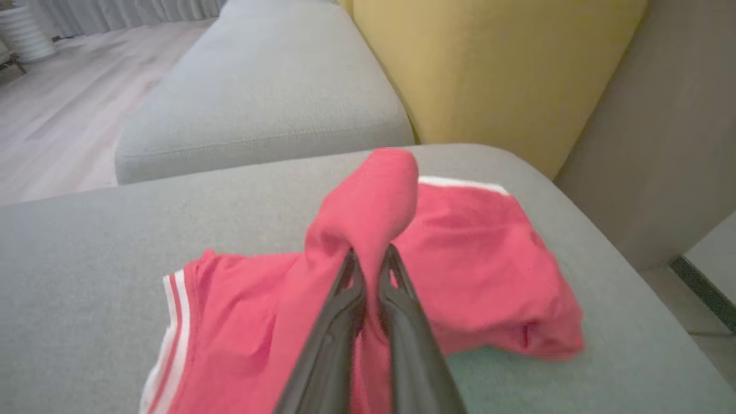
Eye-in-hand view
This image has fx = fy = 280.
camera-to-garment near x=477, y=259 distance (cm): 19.9
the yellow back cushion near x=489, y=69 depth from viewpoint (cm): 41.8
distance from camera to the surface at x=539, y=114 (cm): 48.7
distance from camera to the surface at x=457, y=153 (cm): 39.3
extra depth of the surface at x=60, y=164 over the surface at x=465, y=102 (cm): 58.8
